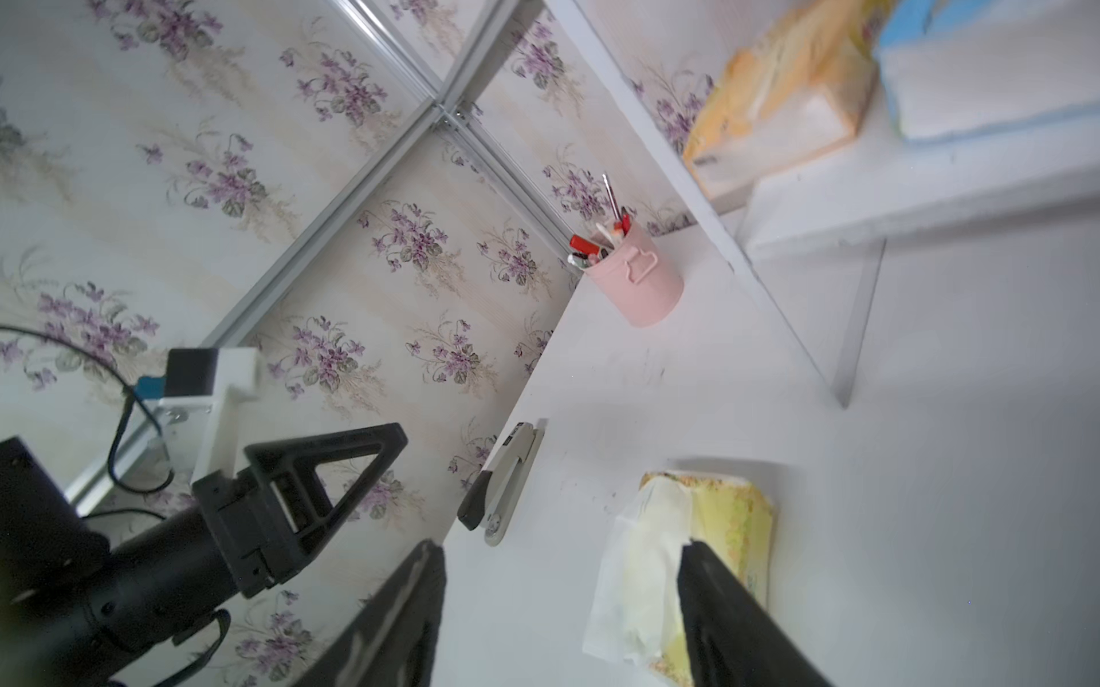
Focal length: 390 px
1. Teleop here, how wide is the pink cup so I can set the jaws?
Roughly 0.109m
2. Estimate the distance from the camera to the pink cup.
Roughly 0.491m
